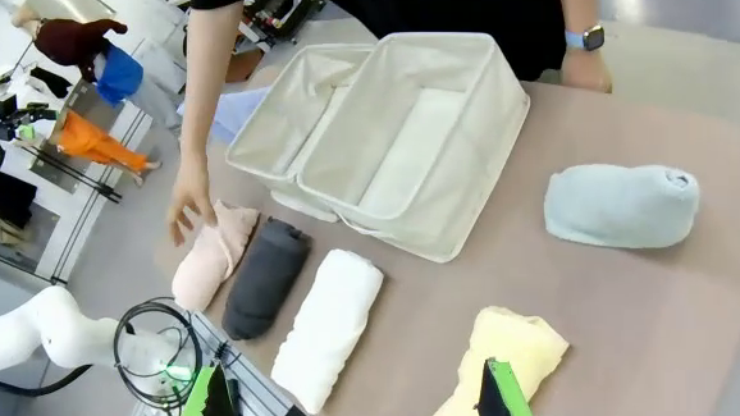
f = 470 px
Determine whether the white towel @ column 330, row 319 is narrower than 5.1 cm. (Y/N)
N
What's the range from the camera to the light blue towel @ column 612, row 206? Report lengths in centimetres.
About 39.7 cm
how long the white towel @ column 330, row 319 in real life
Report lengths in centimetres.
About 21.0 cm
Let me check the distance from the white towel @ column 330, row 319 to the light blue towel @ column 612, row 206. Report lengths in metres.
About 0.376 m
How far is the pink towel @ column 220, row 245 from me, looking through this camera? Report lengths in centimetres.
About 86.9 cm
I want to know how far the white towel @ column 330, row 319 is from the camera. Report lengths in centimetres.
About 60.9 cm
